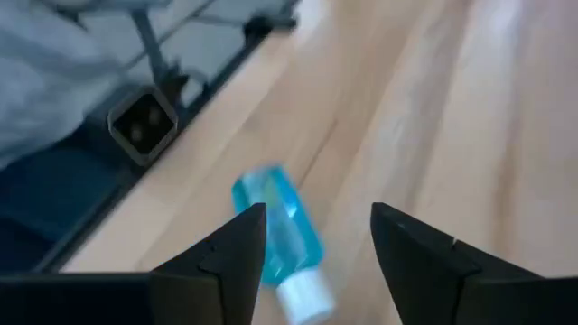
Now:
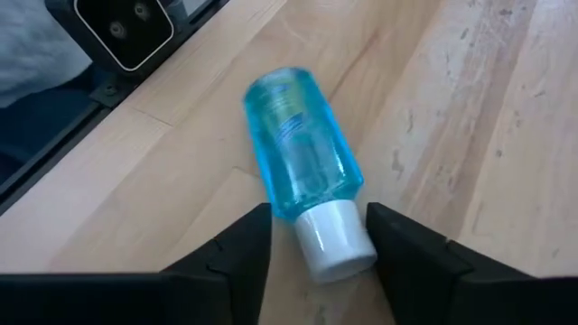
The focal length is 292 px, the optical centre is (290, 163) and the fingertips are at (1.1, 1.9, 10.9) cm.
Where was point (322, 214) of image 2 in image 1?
[295, 281]
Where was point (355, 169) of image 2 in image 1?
[319, 242]
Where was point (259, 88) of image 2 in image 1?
[242, 184]
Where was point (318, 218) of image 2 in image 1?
[293, 284]
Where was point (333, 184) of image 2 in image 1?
[301, 259]
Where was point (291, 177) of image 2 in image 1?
[273, 254]
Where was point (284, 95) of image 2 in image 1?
[260, 192]
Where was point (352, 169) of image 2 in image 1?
[317, 242]
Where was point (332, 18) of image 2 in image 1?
[302, 111]
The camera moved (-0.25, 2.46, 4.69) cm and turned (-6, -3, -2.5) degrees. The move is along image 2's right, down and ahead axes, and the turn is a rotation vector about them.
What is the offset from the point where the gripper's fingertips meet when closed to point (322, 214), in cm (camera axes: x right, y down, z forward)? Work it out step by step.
In image 1: (295, 281)
Lens distortion: small
Without the rotation = (295, 281) rotated by (6, 3, 2.5) degrees = (306, 247)
Disparity in y = 247 - 214 = 33 px
Pixels from centre = 247 - 163 = 84 px
Depth = (focal length × move down - pixels from centre × move ahead) / disparity = (292 × 2.46 - 84 × 4.69) / 33 = (718.32 - 393.96) / 33 = 324.36 / 33 = 9.8 cm
Right of the camera = (x - centre x) × depth / focal length = (322 - 290) × 9.8 / 292 = 1.1 cm
Down from the camera = (y - centre y) × depth / focal length = (214 - 163) × 9.8 / 292 = 1.7 cm
Offset = (right, down, depth) - fingertips = (1.1, 1.7, 9.8) - (1.1, 1.9, 10.9) = (0.0, -0.2, -1.1) cm
Between the fingers? yes
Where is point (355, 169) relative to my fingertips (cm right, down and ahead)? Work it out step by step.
In image 1: (319, 242)
Lens distortion: small
Without the rotation = (319, 242) rotated by (6, 3, 2.5) degrees = (331, 212)
Disparity in y = 212 - 169 = 43 px
Pixels from centre = 212 - 163 = 49 px
Depth = (focal length × move down - pixels from centre × move ahead) / disparity = (292 × 2.46 - 49 × 4.69) / 43 = (718.32 - 229.81) / 43 = 488.51 / 43 = 11.4 cm
Right of the camera = (x - centre x) × depth / focal length = (355 - 290) × 11.4 / 292 = 2.5 cm
Down from the camera = (y - centre y) × depth / focal length = (169 - 163) × 11.4 / 292 = 0.2 cm
Offset = (right, down, depth) - fingertips = (2.5, 0.2, 11.4) - (1.1, 1.9, 10.9) = (1.4, -1.7, 0.5) cm
Between the fingers? maybe
